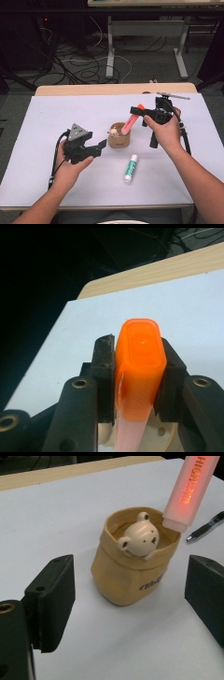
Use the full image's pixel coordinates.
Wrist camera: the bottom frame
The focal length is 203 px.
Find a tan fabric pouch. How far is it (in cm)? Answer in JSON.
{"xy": [130, 577], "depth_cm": 18.6}
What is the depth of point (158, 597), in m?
0.236
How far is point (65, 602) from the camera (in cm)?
8.9
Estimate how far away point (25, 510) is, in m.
0.312
